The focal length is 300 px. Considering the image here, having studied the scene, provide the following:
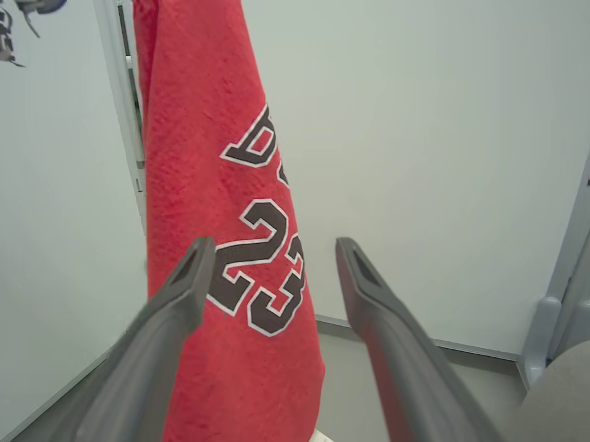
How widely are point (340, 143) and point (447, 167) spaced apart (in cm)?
22.3

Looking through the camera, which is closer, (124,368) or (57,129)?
(124,368)

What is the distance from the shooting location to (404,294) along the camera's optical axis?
0.756m

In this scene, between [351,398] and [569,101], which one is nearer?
[569,101]

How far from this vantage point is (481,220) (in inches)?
25.74

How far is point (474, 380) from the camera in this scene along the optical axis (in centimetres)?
73.0

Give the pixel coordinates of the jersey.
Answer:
(215,123)

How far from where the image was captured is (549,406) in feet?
1.271

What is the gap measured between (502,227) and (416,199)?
17.5 cm

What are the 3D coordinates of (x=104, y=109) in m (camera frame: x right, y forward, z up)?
(-0.444, 0.679, 0.264)

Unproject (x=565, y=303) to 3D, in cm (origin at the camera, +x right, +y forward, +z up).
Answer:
(56.5, 64.9, -17.3)

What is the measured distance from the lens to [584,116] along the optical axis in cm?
55.1

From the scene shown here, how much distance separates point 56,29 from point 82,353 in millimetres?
701

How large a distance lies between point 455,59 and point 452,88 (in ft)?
0.153

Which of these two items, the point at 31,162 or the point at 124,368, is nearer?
the point at 124,368

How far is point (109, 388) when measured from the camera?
55 millimetres

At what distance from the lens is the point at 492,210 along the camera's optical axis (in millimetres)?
643

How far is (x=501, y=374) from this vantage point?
2.451 ft
